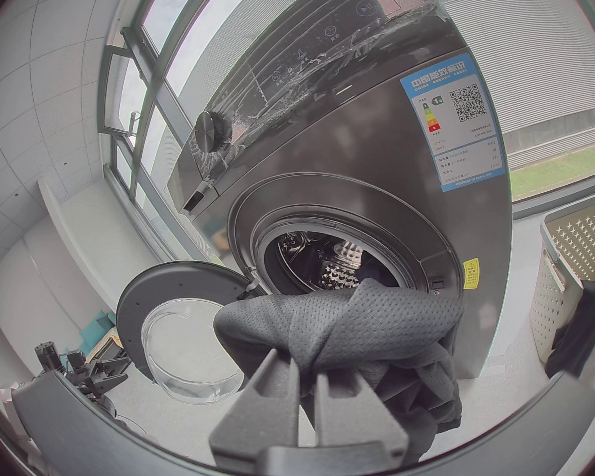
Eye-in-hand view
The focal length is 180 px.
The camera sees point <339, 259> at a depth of 68.3 cm.
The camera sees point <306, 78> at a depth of 13.0 cm.
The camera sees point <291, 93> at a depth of 14.6 cm.
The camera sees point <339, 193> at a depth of 20.8 cm.
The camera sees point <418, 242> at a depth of 19.5 cm.
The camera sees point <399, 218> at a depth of 18.9 cm.
